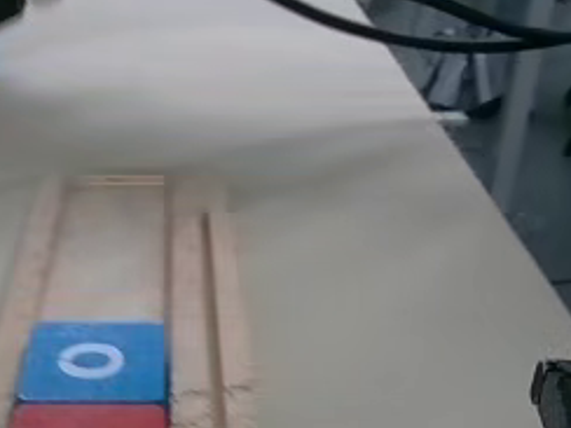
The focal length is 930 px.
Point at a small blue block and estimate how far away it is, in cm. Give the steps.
Location: (78, 361)
Opposite edges: (24, 363), (167, 363)
Apparent size = 167 − 24 = 143 px
Real size ≈ 2.9 cm
Distance from the camera = focal length × real size / apparent size = 930 × 2.9 / 143 = 18.9 cm
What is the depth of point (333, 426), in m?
0.200
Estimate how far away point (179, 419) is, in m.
0.181
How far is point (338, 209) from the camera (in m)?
0.290
